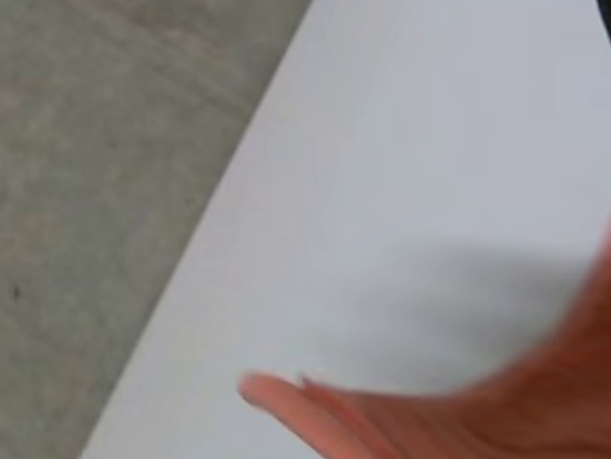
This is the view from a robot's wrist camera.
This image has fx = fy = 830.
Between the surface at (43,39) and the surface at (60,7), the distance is 2.7 centimetres.
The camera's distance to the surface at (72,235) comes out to 60.4 centimetres.
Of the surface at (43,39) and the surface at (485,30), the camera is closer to the surface at (485,30).
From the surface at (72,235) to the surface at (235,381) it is 20.8 centimetres.
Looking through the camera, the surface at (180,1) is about 63.0 centimetres away.
